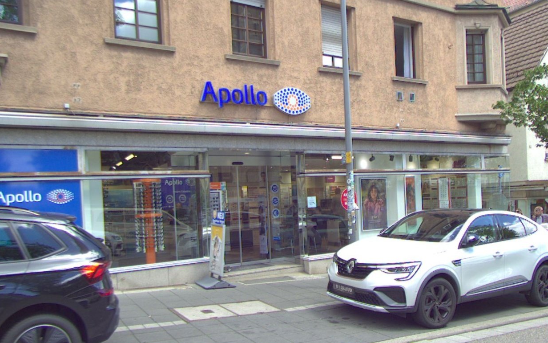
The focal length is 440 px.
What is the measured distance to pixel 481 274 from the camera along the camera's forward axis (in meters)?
6.38

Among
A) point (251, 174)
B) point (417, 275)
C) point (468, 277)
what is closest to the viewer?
point (417, 275)

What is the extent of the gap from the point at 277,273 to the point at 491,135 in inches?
337

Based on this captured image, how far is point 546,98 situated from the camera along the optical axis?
10.00m

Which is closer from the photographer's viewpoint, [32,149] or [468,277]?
[468,277]

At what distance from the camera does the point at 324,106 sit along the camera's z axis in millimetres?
10842

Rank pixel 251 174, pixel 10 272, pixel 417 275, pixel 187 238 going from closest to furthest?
pixel 10 272 → pixel 417 275 → pixel 187 238 → pixel 251 174

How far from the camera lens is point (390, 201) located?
1229 centimetres

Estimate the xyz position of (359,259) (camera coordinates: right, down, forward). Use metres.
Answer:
(1.19, 1.16, 6.00)

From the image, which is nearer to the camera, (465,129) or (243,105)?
(243,105)

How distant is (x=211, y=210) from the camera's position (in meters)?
8.98

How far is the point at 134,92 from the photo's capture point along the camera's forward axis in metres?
8.54

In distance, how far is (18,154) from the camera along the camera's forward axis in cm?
742

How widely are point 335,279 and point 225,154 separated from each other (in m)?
5.16

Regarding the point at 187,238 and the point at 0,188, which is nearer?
the point at 0,188

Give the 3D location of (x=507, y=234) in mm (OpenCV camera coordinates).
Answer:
(3696, 958, 6874)

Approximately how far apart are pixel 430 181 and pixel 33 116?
13.4 metres

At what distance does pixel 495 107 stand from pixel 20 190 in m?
12.7

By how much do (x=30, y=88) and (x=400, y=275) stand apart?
6.69 meters

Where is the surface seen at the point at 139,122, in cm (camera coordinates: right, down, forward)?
(-252, -87, 829)

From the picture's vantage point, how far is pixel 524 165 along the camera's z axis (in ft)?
57.4

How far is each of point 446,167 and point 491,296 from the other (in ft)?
20.1

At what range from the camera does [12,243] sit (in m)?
3.73
